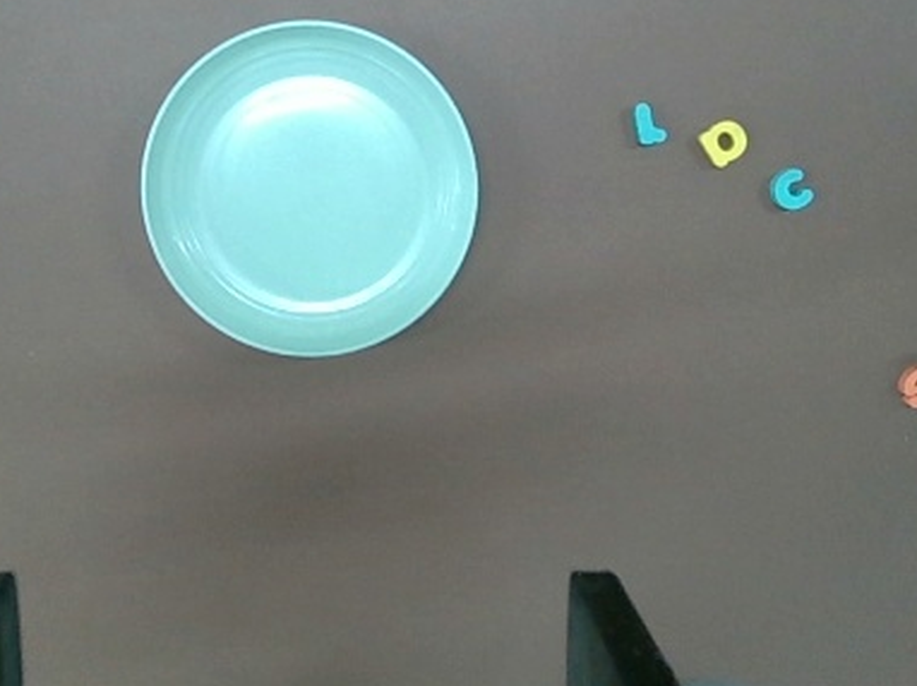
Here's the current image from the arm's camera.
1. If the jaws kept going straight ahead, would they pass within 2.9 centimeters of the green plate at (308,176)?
no
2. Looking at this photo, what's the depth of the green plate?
56.2 centimeters
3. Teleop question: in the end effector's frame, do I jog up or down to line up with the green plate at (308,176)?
up
